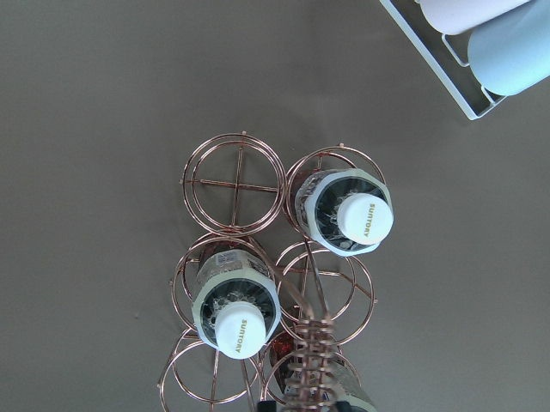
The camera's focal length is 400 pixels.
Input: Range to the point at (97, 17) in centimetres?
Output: 42.0cm
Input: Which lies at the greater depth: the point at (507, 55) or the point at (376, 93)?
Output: The point at (376, 93)
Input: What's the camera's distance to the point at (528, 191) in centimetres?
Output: 46.5cm
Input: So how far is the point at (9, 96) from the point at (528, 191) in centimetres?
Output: 58.3cm
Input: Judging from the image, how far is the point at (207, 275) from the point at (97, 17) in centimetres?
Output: 30.6cm
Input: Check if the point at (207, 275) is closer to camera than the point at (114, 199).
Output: Yes
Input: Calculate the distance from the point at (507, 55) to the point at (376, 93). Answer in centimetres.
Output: 13.4cm
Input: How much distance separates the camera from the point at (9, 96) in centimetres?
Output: 41.7cm
